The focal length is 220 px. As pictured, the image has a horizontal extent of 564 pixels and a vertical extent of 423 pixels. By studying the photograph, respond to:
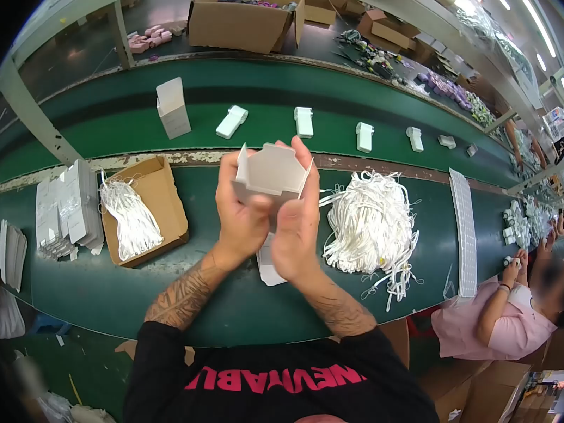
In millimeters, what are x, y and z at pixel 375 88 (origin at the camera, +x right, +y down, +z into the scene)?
(361, -495, 709)

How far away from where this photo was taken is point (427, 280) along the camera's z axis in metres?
0.492

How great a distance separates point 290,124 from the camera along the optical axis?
0.555m

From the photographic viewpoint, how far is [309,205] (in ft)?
0.728

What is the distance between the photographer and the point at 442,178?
621 mm

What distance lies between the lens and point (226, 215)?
0.765 ft

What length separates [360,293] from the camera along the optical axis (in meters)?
0.454

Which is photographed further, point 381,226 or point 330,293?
point 381,226

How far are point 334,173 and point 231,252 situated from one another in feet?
1.187

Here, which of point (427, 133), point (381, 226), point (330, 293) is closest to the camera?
point (330, 293)

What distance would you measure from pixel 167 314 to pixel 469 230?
35.67 inches

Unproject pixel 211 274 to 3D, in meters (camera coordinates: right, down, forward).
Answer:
(-0.093, 0.082, 0.268)

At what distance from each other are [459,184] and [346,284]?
61.6cm

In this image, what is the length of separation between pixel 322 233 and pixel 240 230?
281 millimetres

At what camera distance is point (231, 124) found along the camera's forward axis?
49.5 centimetres

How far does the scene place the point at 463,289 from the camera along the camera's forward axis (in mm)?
492

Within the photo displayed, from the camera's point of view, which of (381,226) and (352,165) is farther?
(352,165)

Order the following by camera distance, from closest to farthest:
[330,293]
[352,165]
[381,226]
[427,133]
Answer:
[330,293] → [381,226] → [352,165] → [427,133]

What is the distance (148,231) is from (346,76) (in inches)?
32.48

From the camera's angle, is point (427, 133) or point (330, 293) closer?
point (330, 293)

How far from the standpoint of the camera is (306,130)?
1.756 ft

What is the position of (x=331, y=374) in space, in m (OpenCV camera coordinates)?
(0.066, 0.232, 0.240)

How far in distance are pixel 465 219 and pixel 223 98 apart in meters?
0.917
